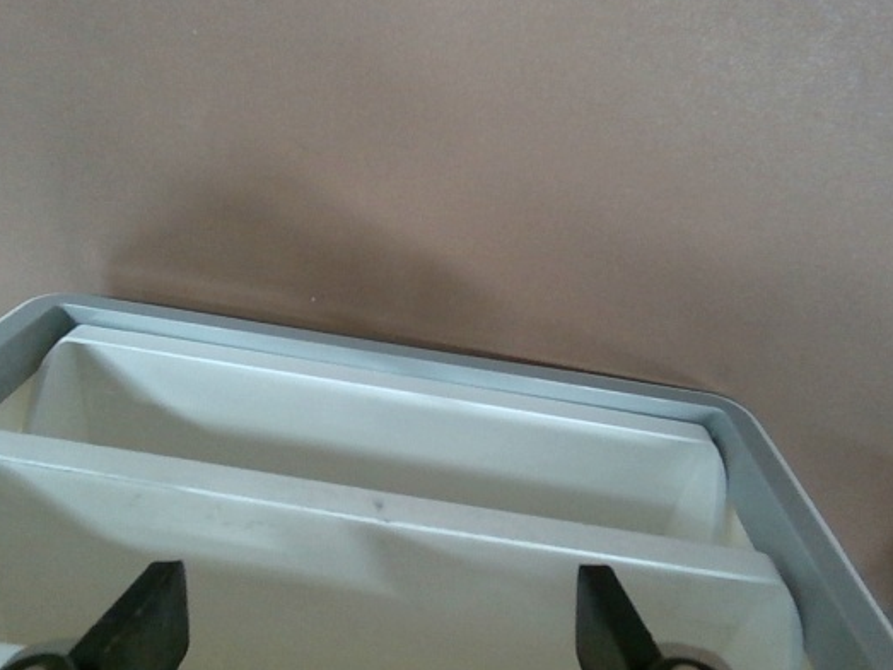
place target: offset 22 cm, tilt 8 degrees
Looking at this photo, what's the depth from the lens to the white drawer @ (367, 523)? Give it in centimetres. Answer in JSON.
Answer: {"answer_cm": 18.9}
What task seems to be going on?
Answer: The gripper seems to be working at the pale, drawer-like compartments, perhaps to open or close one.
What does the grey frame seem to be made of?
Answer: It seems to be made of smooth plastic.
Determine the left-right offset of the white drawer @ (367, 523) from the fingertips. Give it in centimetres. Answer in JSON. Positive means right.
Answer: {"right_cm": -0.6}
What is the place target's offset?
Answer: 22 cm
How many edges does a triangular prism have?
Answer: Nine edges
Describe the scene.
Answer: Pale, open, drawer-like compartments sit inside a grey frame with rounded corners. A plain brown surface with soft shadows lies behind them. Two dark gripper fingers show at the bottom edge.
